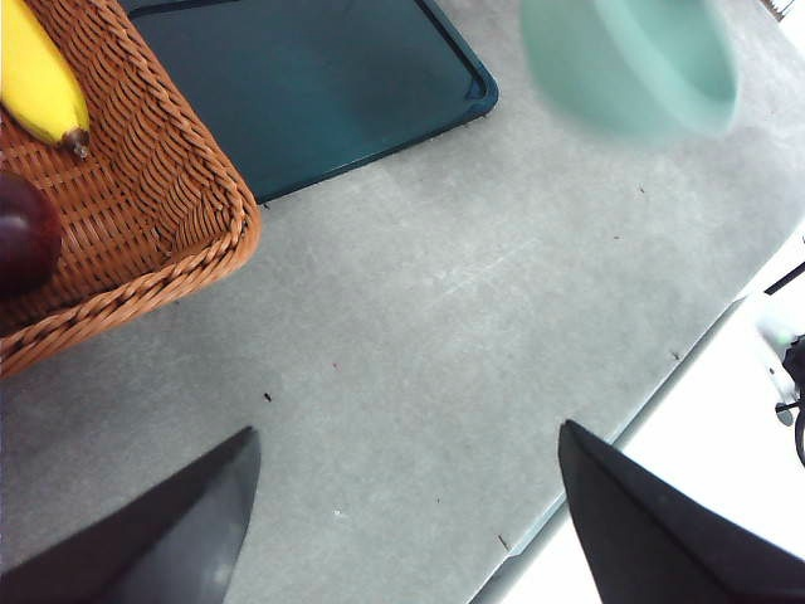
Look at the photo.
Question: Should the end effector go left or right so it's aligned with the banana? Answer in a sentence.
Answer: Horizontally, the banana is offset from the gripper to the left.

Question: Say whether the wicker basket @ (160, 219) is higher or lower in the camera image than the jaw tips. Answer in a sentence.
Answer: The wicker basket @ (160, 219) is higher in the camera image.

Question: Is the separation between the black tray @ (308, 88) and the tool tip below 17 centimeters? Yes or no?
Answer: No.

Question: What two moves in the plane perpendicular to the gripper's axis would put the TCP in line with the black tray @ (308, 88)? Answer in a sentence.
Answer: The sideways and vertical offset from the gripper's axis to the black tray @ (308, 88) is 7.4 centimeters to the left and 7.1 centimeters up.

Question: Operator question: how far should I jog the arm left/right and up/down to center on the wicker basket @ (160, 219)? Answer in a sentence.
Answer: The end effector points straight at the wicker basket after shifting 13.7 centimeters to the left and 0.4 centimeters up.

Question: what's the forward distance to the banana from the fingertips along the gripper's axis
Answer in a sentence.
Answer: Counting only the direction the gripper points, the banana is ahead of the jaw tips by 19.1 centimeters.

